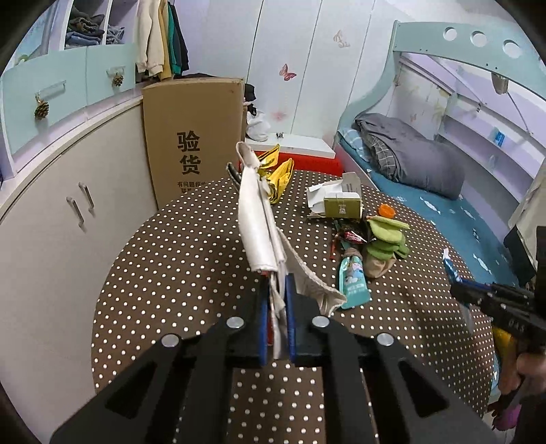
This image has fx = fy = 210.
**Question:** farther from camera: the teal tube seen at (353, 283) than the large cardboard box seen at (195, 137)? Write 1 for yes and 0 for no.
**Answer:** 0

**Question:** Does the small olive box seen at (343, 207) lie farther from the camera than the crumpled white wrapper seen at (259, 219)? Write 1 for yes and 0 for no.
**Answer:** 1

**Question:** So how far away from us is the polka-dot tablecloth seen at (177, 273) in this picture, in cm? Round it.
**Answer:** approx. 20 cm

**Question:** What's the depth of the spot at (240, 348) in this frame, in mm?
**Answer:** approx. 62 mm

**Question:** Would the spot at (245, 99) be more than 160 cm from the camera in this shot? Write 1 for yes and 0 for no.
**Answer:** 0

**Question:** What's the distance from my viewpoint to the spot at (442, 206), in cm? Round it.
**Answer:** approx. 107 cm

